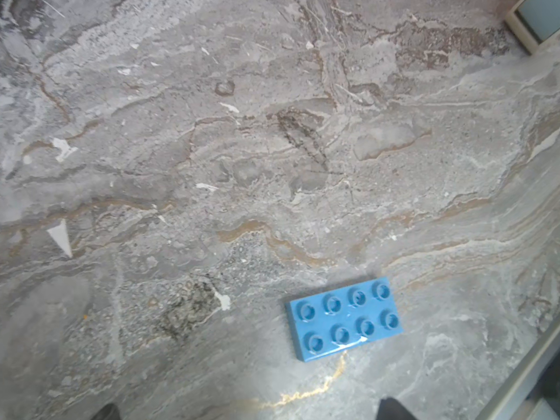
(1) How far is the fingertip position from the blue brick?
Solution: Estimated at 10 centimetres.
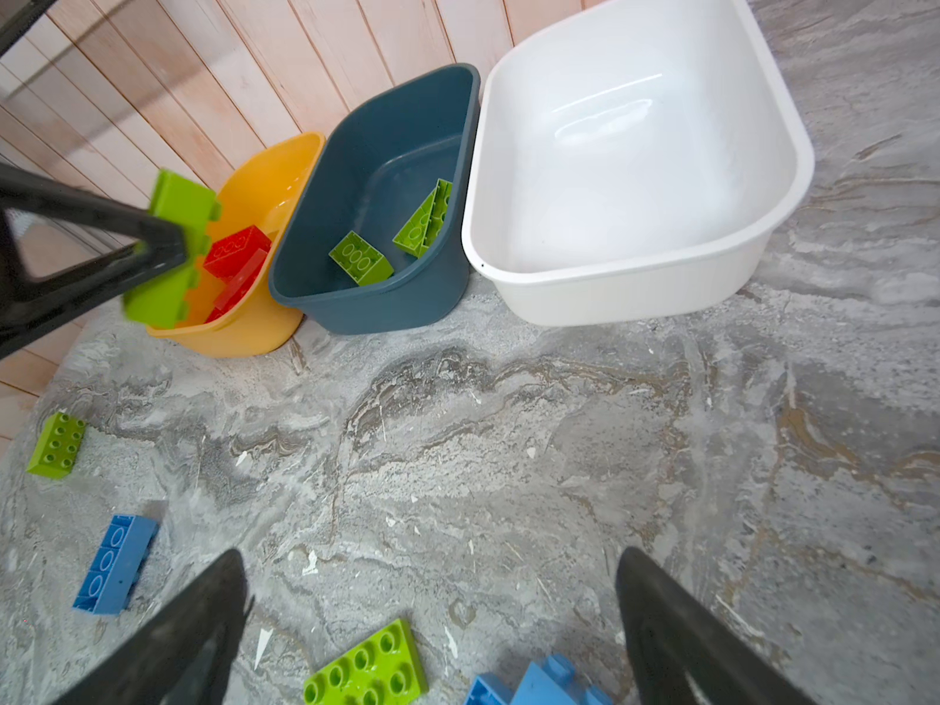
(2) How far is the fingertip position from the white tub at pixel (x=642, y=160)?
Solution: Estimated at 32 centimetres.
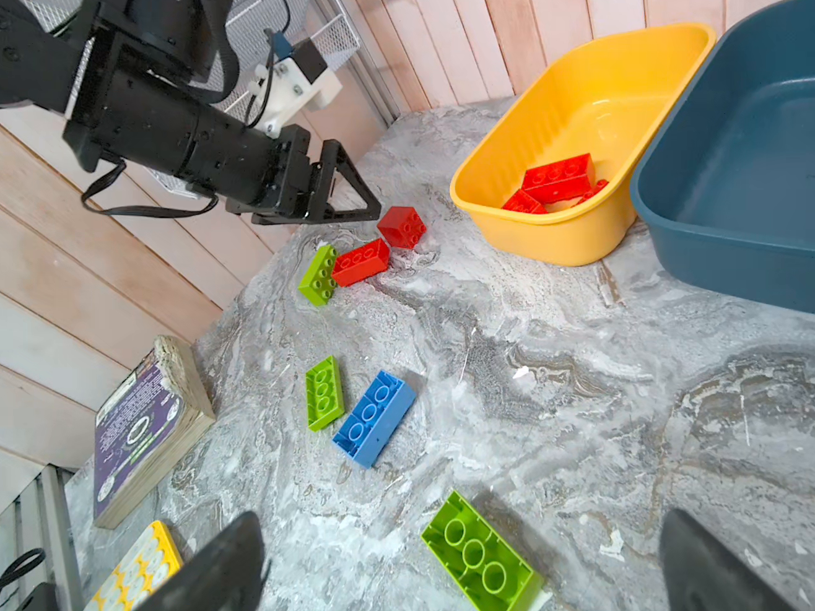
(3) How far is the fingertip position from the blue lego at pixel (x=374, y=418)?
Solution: Estimated at 24 centimetres.
